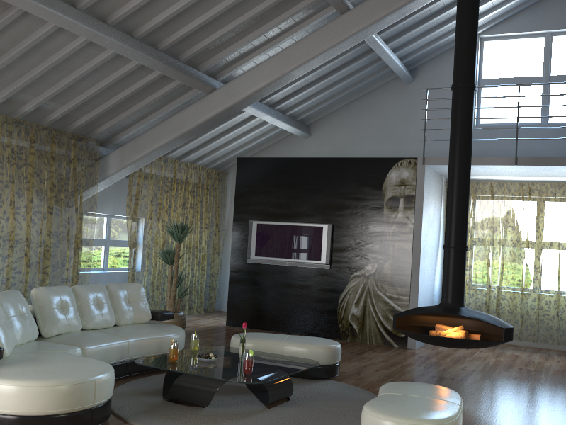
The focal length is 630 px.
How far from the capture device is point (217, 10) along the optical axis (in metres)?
6.92

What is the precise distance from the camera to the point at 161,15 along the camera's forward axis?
6.70 meters

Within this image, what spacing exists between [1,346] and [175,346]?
125cm

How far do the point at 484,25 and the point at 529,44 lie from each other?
769 millimetres

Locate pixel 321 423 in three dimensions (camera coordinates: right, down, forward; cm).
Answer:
(28, 153, 455)

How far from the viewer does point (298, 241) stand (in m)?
9.20

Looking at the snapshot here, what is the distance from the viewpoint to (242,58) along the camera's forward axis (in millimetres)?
8211

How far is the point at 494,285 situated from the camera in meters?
13.9

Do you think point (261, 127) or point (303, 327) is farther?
point (261, 127)

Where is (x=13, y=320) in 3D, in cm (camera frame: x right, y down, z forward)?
(-209, 84, 492)

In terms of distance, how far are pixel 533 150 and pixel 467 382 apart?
4.56 meters

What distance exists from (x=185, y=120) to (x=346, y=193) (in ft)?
8.15

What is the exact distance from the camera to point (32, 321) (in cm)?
517

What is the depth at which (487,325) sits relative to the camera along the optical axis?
253 inches

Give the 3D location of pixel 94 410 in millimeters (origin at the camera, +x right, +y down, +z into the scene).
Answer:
(-1222, 1285, 4098)

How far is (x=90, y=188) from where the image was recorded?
13.3 metres

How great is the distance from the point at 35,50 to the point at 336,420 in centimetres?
476

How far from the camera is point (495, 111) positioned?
391 inches

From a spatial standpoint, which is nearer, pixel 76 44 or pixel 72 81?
pixel 76 44

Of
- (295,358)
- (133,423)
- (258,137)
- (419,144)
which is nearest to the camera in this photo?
(133,423)

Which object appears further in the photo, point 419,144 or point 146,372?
point 419,144

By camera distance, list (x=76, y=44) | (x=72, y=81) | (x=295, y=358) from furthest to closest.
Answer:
(x=72, y=81)
(x=76, y=44)
(x=295, y=358)

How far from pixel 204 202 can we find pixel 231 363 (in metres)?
16.8
